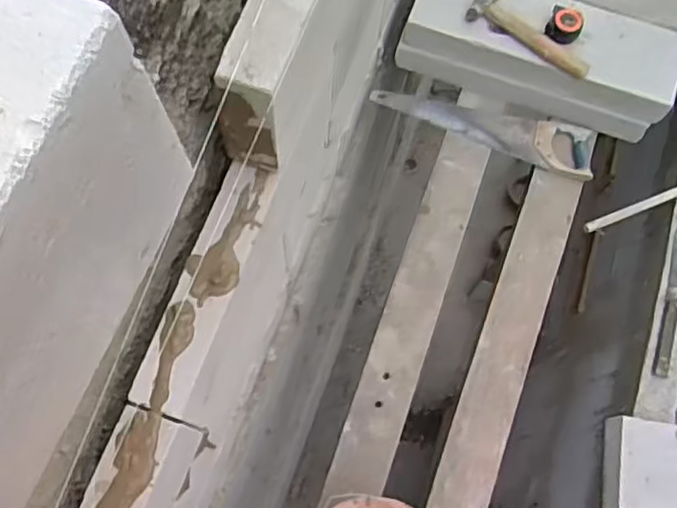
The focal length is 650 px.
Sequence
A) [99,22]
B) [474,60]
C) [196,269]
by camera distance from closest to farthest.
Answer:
1. [99,22]
2. [196,269]
3. [474,60]

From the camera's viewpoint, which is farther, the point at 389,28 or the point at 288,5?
the point at 389,28

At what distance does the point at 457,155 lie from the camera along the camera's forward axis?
1.508 metres

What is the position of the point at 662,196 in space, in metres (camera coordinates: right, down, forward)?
(0.840, -0.148, 1.696)

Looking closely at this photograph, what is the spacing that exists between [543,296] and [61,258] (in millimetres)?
1194

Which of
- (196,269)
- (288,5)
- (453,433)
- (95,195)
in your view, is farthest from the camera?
(453,433)

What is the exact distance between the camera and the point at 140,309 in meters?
0.968

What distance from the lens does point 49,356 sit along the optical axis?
0.395 m

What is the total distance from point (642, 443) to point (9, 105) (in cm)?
143.1

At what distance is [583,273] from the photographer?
2218 millimetres

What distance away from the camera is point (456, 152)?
1.507 metres

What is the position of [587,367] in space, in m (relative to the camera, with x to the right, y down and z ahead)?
(0.749, 0.343, 1.942)

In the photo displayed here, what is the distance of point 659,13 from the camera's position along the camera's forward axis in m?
1.468

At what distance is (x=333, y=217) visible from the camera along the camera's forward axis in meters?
1.680

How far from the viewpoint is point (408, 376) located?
1.367m

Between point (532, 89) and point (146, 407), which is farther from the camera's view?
point (532, 89)

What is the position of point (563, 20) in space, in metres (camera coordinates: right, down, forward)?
(0.488, -0.505, 1.435)

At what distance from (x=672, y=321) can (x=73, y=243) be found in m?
1.489

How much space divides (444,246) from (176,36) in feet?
2.793

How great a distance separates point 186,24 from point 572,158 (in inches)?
41.20

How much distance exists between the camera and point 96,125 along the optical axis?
0.355m

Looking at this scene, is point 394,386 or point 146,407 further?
point 394,386

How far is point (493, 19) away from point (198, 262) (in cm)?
95.9
